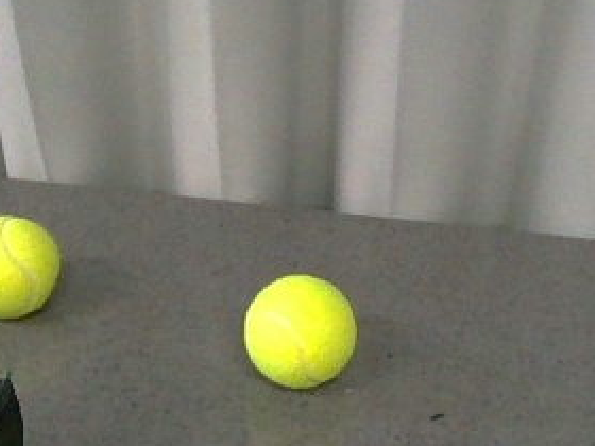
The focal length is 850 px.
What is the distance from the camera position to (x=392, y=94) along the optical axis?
25.43 inches

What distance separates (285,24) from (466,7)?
0.136 meters

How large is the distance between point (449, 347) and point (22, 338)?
10.98 inches

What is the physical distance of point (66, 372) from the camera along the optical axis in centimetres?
52.4

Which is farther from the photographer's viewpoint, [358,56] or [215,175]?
[215,175]

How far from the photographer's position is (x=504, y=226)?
0.712 m

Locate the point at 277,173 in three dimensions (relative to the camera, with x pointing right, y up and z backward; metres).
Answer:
(-0.017, 0.043, -0.722)

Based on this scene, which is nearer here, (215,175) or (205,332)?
(205,332)

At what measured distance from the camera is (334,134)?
69.5 cm

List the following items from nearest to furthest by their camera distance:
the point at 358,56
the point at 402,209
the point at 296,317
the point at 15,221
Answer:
1. the point at 296,317
2. the point at 15,221
3. the point at 358,56
4. the point at 402,209

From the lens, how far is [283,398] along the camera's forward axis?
508 millimetres

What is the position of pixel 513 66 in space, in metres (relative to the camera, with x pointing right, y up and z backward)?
(0.166, 0.120, -0.651)

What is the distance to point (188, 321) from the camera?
56.9 centimetres

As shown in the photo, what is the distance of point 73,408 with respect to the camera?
1.634ft

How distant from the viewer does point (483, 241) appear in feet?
2.198

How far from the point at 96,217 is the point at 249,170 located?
13.1cm

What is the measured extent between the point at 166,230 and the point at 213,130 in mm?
89

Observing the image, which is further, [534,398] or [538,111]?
[538,111]

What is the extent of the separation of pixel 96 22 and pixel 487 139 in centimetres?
32.7

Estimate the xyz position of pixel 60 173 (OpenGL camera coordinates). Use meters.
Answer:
(-0.205, 0.043, -0.730)

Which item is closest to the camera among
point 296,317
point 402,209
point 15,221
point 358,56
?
point 296,317

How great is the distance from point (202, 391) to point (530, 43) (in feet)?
1.161

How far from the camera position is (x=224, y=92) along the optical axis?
660 millimetres
